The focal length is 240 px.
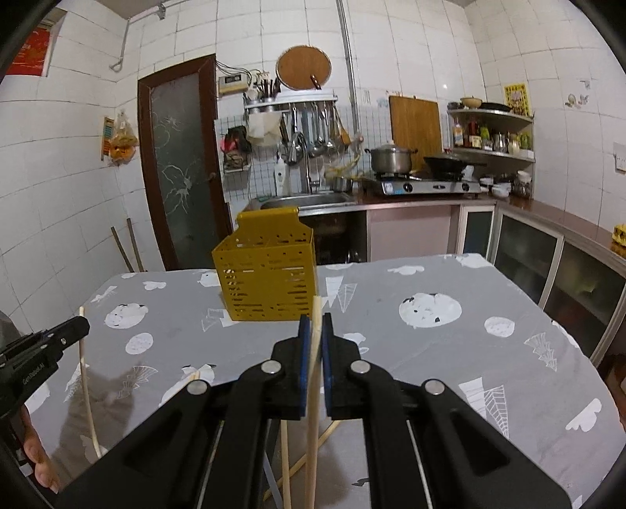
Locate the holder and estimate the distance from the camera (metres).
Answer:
(266,282), 0.356 metres

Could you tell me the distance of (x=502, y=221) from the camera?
3.781 feet

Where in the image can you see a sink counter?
(305, 202)

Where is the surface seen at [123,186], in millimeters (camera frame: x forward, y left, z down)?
(1392, 1485, -552)

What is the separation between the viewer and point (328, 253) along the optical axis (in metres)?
1.421

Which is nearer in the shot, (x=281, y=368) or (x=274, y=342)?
(x=281, y=368)

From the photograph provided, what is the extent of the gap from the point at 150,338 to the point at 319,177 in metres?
1.408

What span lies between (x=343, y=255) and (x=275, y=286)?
3.680 feet

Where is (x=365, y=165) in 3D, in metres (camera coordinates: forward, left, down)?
(1.555, -0.357, -0.635)

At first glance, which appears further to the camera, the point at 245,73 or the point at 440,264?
the point at 245,73

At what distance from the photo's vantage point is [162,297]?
46.2 cm

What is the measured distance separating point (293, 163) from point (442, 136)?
119.7 centimetres

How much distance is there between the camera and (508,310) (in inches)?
12.46

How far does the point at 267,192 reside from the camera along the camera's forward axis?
1.582 metres

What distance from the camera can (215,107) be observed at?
130.5 centimetres

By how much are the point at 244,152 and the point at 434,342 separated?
1.456 meters

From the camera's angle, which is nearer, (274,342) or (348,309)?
(274,342)

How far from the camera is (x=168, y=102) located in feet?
4.050

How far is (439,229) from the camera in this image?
1274 millimetres
